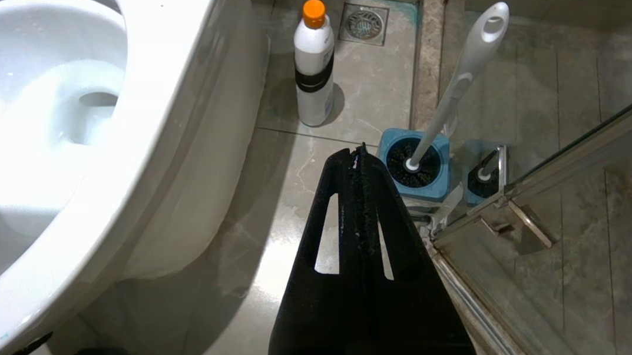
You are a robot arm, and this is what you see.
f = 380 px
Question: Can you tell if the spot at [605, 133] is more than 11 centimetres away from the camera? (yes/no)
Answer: yes

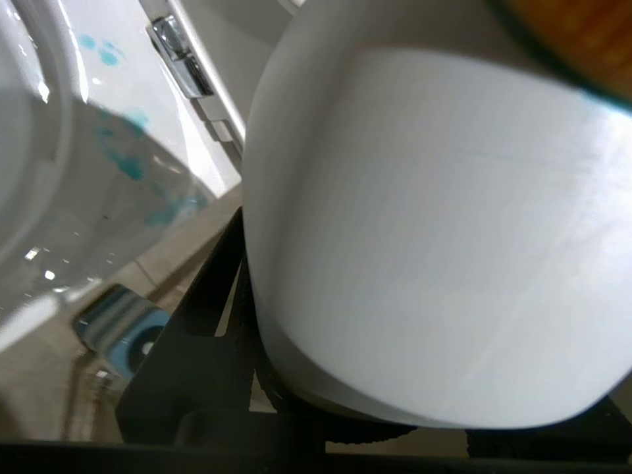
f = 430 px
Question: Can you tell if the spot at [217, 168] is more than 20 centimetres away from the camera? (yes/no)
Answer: yes

